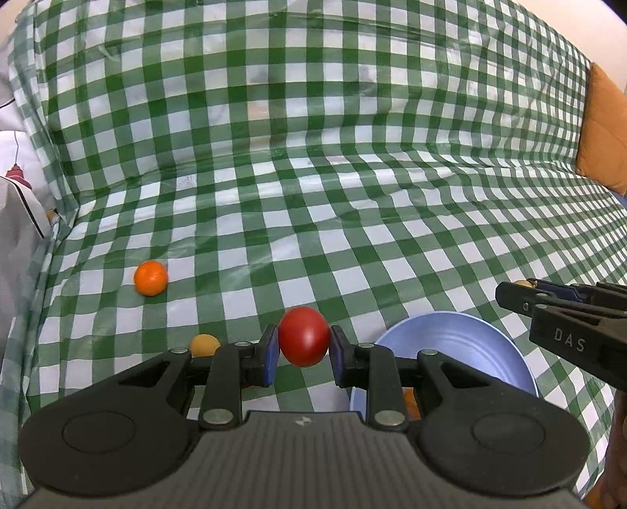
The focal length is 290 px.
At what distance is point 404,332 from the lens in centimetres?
26.3

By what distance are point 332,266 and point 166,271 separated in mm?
187

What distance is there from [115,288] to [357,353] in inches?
11.85

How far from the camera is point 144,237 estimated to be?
34.3 centimetres

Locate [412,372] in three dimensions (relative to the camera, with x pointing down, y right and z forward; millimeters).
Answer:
(39, 37, 91)

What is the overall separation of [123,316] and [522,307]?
1.177 feet

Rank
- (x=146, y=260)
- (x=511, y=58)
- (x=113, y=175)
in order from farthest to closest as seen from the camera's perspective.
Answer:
(x=511, y=58), (x=113, y=175), (x=146, y=260)

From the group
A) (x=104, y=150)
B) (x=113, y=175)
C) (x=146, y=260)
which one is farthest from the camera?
(x=113, y=175)

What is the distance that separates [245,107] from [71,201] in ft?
1.021

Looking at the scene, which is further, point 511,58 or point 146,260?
point 511,58

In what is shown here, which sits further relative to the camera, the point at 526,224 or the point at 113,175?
the point at 526,224

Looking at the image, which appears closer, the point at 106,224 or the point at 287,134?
the point at 106,224

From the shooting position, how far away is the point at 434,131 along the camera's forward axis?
50.8 cm

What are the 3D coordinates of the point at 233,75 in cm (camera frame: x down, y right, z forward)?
(-27.4, -10.8, 36.1)

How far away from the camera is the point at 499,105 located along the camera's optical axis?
47.9cm

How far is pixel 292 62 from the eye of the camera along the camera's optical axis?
372 mm

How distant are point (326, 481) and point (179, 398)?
0.051 metres

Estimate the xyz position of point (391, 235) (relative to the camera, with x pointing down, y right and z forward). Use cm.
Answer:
(-3.3, 11.1, 36.9)

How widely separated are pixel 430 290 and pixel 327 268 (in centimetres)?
12.4

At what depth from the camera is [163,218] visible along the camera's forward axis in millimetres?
368

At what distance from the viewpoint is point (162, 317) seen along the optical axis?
10.82 inches

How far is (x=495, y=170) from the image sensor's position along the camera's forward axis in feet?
1.604

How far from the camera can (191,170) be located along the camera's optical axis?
430 mm
